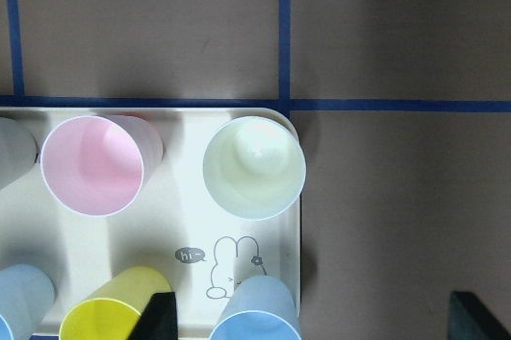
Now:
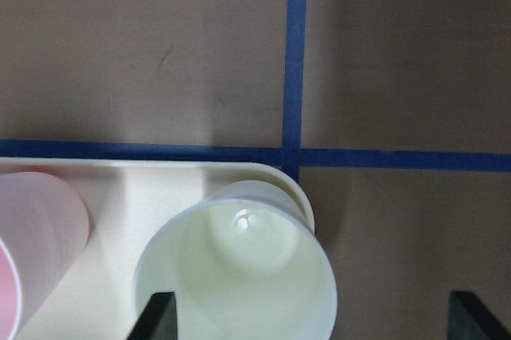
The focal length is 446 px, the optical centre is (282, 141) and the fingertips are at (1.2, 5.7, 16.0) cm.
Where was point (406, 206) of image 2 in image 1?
[357, 133]
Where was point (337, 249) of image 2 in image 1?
[315, 161]
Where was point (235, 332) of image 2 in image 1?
[254, 199]
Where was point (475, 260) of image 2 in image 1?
[402, 167]
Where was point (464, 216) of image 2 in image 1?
[393, 139]
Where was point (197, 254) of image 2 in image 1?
[229, 163]
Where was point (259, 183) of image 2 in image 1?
[264, 118]
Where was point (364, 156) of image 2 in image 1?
[329, 103]
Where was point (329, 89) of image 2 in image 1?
[307, 62]
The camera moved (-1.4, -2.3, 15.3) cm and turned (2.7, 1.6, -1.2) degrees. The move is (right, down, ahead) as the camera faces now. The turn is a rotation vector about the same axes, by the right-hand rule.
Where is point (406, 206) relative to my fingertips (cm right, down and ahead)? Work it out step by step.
Match in image 1: (357, 133)
Lens distortion: small
Without the rotation = (357, 133) rotated by (-2.7, -1.6, 1.2) degrees = (344, 155)
Parallax in x = 344 - 406 = -62 px
Pixels from centre = 344 - 282 = 62 px
Depth = (focal length * move right - pixels from centre * move ahead) / parallax = (446 * (-1.4) - 62 * 15.3) / (-62) = (-624.4 - 948.6) / (-62) = -1573 / (-62) = 25.4 cm
Right of the camera = (x - centre x) * depth / focal length = (406 - 282) * 25.4 / 446 = 7.1 cm
Down from the camera = (y - centre y) * depth / focal length = (206 - 141) * 25.4 / 446 = 3.7 cm
Offset = (right, down, depth) - fingertips = (7.1, 3.7, 25.4) - (1.2, 5.7, 16.0) = (5.9, -2.0, 9.4) cm
Between the fingers? no
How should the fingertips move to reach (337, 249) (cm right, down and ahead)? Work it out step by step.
Match in image 1: (315, 161)
Lens distortion: small
Without the rotation = (315, 161) rotated by (-2.7, -1.6, 1.2) degrees = (302, 183)
Parallax in y = 183 - 249 = -66 px
Pixels from centre = 183 - 141 = 42 px
Depth = (focal length * move down - pixels from centre * move ahead) / parallax = (446 * (-2.3) - 42 * 15.3) / (-66) = (-1025.8 - 642.6) / (-66) = -1668.4 / (-66) = 25.3 cm
Right of the camera = (x - centre x) * depth / focal length = (337 - 282) * 25.3 / 446 = 3.1 cm
Down from the camera = (y - centre y) * depth / focal length = (249 - 141) * 25.3 / 446 = 6.1 cm
Offset = (right, down, depth) - fingertips = (3.1, 6.1, 25.3) - (1.2, 5.7, 16.0) = (1.9, 0.4, 9.3) cm
Between the fingers? no
